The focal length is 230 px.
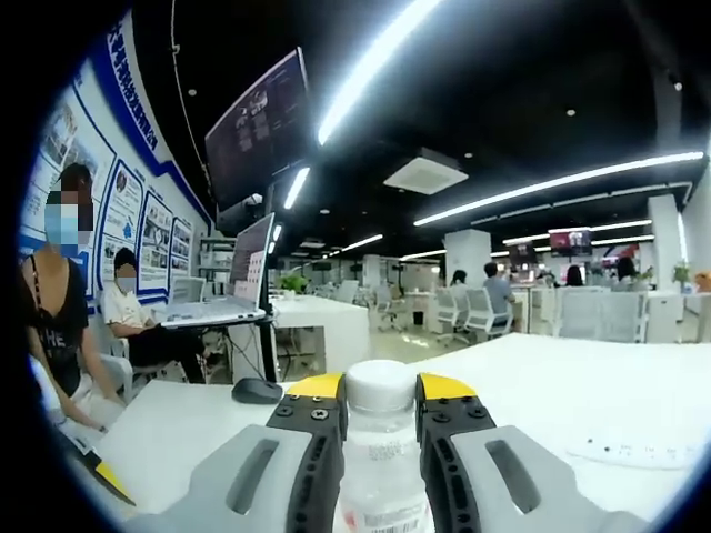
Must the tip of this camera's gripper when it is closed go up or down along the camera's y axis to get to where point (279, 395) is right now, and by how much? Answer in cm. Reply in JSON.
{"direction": "down", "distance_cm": 16.8}

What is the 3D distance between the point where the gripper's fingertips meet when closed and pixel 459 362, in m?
0.551

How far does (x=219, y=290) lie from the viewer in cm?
375.4

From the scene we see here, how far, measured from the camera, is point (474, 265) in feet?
16.034

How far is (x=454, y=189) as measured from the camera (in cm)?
410.1

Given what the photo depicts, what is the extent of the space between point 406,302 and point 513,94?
4.182 m

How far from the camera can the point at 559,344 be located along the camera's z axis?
0.603m

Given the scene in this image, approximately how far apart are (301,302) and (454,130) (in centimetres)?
277.0

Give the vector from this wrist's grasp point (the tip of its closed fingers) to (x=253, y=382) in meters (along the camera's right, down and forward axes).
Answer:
(-0.240, 0.150, 0.227)

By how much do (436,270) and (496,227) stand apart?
71.63 inches

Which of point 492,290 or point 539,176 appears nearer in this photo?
point 492,290

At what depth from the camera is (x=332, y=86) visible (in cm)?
175.7

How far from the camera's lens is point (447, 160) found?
9.610ft

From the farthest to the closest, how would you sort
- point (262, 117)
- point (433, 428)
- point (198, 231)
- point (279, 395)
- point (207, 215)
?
1. point (207, 215)
2. point (198, 231)
3. point (262, 117)
4. point (279, 395)
5. point (433, 428)

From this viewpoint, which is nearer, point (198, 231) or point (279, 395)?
point (279, 395)

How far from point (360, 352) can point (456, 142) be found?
112.42 inches

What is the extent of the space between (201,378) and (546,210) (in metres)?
6.210

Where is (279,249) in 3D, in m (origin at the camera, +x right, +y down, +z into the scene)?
(-2.256, -0.493, 5.024)

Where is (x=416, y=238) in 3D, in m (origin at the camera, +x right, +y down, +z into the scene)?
(0.865, -0.760, 5.402)

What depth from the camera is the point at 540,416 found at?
0.262 m

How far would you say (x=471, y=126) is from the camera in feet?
7.759

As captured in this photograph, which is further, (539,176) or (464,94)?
(539,176)

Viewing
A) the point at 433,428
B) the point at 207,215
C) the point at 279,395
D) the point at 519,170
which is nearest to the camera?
the point at 433,428

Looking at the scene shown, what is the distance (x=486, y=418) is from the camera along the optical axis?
0.068 meters

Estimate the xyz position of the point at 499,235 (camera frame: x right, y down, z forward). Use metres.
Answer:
(2.883, -0.837, 5.097)

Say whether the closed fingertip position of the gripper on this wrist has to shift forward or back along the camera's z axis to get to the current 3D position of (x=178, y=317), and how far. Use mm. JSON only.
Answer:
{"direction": "forward", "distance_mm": 252}

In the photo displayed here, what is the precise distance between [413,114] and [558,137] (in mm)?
2060
